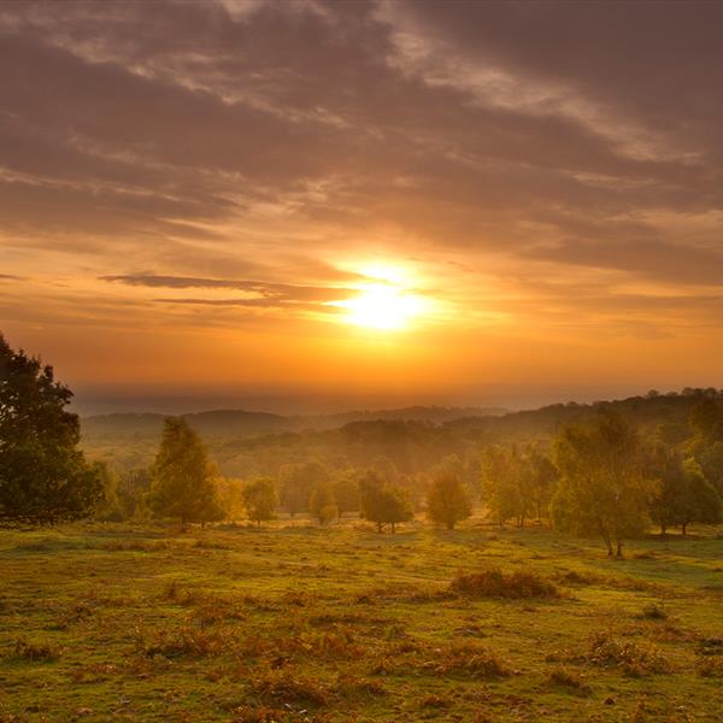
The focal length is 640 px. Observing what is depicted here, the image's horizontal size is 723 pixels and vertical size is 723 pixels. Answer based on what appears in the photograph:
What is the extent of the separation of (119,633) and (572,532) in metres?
56.8

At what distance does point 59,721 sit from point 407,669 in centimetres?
1006

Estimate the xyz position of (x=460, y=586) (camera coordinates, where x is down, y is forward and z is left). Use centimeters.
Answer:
(1281, 3638, -567)

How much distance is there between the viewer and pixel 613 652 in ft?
73.3

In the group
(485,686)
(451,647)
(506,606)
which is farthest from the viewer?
(506,606)

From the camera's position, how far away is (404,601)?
107 ft

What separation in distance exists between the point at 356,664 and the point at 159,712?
6630mm

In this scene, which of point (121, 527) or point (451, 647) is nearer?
point (451, 647)

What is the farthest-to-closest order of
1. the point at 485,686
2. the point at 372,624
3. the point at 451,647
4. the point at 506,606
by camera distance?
the point at 506,606
the point at 372,624
the point at 451,647
the point at 485,686

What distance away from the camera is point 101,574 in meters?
37.6

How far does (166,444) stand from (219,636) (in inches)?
2080

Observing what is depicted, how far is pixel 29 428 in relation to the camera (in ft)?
111

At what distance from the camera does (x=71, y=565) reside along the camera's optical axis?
40438 mm

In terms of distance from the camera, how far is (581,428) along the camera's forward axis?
68.5 meters

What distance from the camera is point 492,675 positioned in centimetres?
1994

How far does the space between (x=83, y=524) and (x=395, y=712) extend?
63.1 meters

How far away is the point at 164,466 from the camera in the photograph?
72.1 m

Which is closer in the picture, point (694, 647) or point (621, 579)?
point (694, 647)

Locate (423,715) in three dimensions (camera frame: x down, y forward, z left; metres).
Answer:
(9.14, 16.48, -1.60)

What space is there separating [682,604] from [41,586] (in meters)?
34.6

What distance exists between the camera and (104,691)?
17.5 meters

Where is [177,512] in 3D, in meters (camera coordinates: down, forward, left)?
(17.00, 71.75, 20.66)

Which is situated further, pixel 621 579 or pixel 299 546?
pixel 299 546
